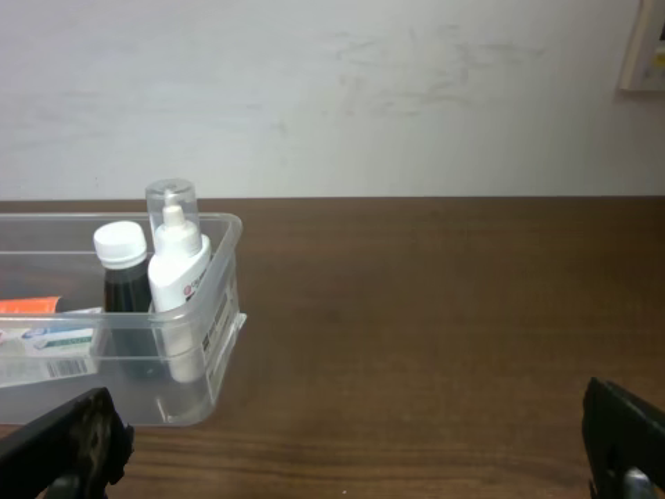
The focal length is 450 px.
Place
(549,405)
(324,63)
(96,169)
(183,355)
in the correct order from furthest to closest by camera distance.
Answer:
(96,169) → (324,63) → (549,405) → (183,355)

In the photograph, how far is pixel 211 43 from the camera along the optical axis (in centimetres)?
55.1

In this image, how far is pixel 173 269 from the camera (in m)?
0.287

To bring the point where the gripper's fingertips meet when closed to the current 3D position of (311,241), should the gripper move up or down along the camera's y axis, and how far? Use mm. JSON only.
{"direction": "up", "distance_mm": 43}

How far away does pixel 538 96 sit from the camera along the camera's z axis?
55.8 centimetres

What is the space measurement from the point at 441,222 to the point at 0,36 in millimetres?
594

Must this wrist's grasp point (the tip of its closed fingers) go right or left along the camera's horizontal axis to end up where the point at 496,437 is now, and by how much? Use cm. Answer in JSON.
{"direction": "right", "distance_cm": 10.5}

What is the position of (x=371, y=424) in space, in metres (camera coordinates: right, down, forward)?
(0.026, 0.115, 0.296)

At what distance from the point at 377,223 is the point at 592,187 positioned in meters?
0.312

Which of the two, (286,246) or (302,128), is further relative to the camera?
(302,128)

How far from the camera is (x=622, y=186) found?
61.0 centimetres

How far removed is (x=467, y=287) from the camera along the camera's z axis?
43.0 centimetres

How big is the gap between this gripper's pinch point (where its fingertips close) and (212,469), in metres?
0.214

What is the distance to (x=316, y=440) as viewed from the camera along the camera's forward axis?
28.7 cm

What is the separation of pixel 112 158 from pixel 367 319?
1.492 ft

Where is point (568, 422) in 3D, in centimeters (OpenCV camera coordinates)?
(15.5, 11.3, 29.4)

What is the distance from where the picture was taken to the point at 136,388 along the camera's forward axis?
0.280m

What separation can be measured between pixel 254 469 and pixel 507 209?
454mm

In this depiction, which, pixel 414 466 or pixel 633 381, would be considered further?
pixel 633 381

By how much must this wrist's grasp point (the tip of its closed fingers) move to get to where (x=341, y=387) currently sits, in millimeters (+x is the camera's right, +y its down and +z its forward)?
(7, 65, 230)

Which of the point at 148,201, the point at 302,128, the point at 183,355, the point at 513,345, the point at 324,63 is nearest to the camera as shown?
the point at 183,355

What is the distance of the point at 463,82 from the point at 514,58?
0.209ft

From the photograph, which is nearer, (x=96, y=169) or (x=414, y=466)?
(x=414, y=466)

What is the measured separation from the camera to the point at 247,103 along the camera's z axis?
58.6 cm

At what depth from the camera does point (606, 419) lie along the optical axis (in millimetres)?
81

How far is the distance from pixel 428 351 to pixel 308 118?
363 mm

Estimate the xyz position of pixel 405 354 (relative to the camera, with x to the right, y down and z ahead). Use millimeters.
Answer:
(57, 82, 352)
